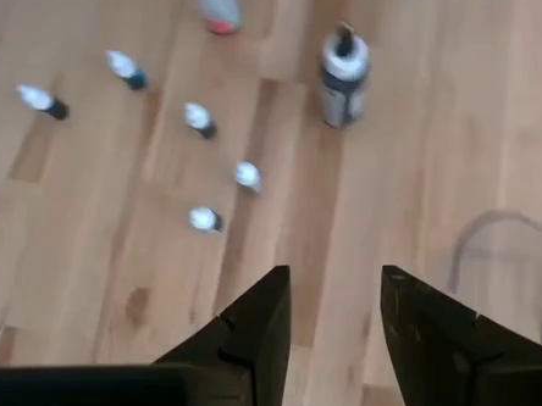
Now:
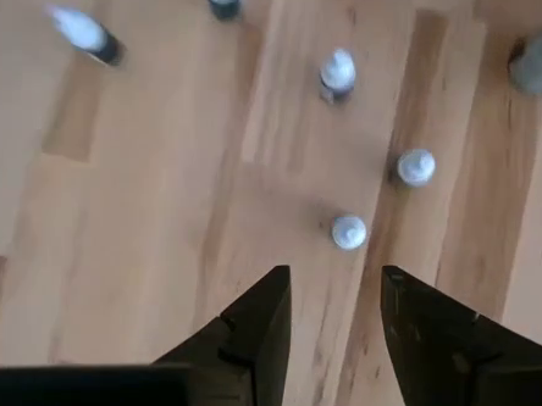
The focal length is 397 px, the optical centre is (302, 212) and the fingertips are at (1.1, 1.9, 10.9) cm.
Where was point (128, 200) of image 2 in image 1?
[64, 209]
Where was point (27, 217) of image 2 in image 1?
out of view
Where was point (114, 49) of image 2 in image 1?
[63, 110]
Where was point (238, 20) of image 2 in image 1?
[145, 90]
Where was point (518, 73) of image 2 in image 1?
[326, 115]
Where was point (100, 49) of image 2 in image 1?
[50, 109]
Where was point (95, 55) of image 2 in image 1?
[51, 114]
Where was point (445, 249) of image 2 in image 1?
[282, 234]
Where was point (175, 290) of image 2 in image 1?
[93, 271]
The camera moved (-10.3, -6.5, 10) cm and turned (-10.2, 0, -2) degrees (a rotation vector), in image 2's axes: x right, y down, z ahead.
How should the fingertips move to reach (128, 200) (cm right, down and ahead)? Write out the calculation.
Same point in image 1: (64, 209)
Lens distortion: small
Corrected for the turn = (64, 209) rotated by (10.2, 0, 2) degrees = (61, 129)
Shift in y = 129 - 200 = -71 px
Pixels from centre = 129 - 212 = -83 px
Depth = (focal length × move down - pixels from centre × move ahead) / shift = (397 × (-6.5) - (-83) × 10) / (-71) = (-2580.5 - (-830)) / (-71) = -1750.5 / (-71) = 24.7 cm
Right of the camera = (x - centre x) × depth / focal length = (128 - 302) × 24.7 / 397 = -10.8 cm
Down from the camera = (y - centre y) × depth / focal length = (200 - 212) × 24.7 / 397 = -0.7 cm
Offset = (right, down, depth) - fingertips = (-10.8, -0.7, 24.7) - (1.1, 1.9, 10.9) = (-11.9, -2.6, 13.8) cm
Between the fingers? no
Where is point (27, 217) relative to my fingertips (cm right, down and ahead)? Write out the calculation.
Same point in image 1: out of view, so can't triangulate
Depth by eye ≈ 24.8 cm
Right of the camera ≈ -17.4 cm
Down from the camera ≈ 0.3 cm
Offset = (right, down, depth) - fingertips = (-17.4, 0.3, 24.8) - (1.1, 1.9, 10.9) = (-18.5, -1.6, 13.9) cm
Between the fingers? no
